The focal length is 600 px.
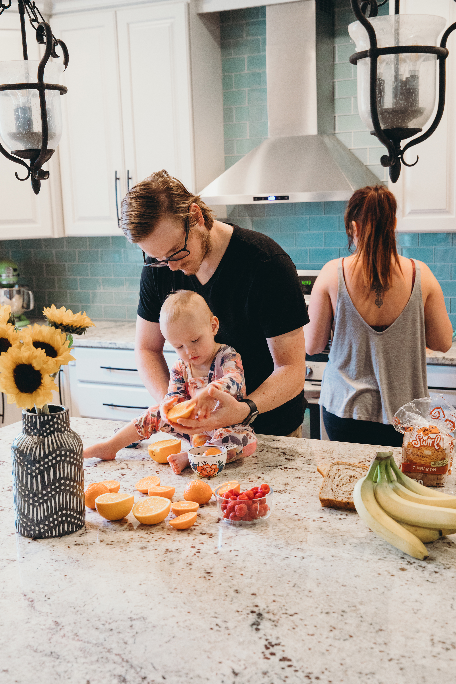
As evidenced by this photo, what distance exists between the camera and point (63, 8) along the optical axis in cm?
336

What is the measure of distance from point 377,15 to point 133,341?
2457 mm

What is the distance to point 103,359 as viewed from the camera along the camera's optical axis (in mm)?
3414

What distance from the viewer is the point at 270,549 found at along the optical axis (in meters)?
1.15

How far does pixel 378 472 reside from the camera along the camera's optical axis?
4.01 ft

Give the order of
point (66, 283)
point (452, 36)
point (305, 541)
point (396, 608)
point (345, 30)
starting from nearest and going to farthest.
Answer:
1. point (396, 608)
2. point (305, 541)
3. point (452, 36)
4. point (345, 30)
5. point (66, 283)

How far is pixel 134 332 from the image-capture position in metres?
3.64

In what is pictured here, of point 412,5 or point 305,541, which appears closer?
point 305,541

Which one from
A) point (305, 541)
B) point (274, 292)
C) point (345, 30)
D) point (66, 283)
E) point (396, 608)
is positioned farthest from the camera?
point (66, 283)

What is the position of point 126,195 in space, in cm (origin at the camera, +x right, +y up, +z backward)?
(-28, 41, -169)

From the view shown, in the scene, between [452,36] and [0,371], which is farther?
[452,36]

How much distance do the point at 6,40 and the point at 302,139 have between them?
178 centimetres

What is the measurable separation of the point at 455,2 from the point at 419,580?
2.40 metres

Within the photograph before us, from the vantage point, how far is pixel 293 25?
3.09 meters

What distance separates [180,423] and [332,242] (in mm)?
2216

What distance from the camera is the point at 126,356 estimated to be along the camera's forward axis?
11.0 ft

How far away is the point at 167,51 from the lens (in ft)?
10.6

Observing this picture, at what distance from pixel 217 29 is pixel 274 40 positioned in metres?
0.55

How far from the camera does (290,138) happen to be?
3.22 meters

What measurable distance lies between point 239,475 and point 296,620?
1.89 ft

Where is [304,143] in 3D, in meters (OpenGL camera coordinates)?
(0.40, 1.04, -3.17)

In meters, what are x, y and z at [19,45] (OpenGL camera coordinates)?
(-1.19, 1.69, -3.43)

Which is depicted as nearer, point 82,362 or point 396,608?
point 396,608
